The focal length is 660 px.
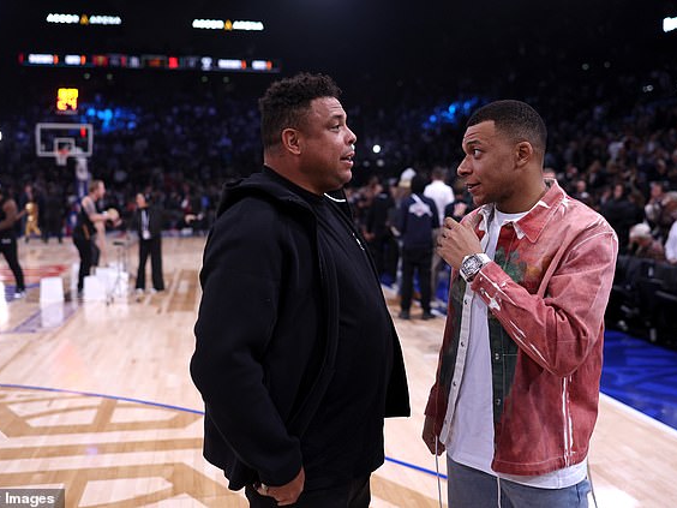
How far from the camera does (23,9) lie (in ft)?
56.5

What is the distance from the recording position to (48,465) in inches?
148

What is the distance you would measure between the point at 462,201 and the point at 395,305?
1.83 metres

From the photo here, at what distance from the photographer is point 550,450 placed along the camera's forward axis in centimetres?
171

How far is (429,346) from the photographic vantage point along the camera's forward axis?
21.9 feet

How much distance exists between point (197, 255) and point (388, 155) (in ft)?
38.7

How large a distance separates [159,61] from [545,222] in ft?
70.1

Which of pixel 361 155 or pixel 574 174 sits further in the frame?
pixel 361 155

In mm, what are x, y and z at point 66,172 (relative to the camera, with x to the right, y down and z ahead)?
(-9730, -2921, 23543)

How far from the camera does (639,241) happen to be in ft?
24.8

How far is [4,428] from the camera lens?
14.3ft

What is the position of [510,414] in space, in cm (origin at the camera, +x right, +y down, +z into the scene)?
(45, 42, 173)

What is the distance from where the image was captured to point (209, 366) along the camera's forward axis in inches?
61.5

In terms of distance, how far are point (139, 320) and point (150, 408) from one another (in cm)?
346

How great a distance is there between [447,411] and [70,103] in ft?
42.2

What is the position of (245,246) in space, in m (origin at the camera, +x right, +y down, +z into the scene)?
(-0.23, -0.02, 1.60)

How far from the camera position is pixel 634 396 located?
16.9 feet

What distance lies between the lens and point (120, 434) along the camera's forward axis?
4.28 meters

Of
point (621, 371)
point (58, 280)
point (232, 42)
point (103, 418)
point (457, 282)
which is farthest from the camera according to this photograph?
point (232, 42)

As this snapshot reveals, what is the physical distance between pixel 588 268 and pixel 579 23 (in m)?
19.6

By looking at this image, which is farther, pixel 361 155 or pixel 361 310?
pixel 361 155

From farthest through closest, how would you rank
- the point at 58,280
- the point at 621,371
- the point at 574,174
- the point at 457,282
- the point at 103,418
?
1. the point at 574,174
2. the point at 58,280
3. the point at 621,371
4. the point at 103,418
5. the point at 457,282
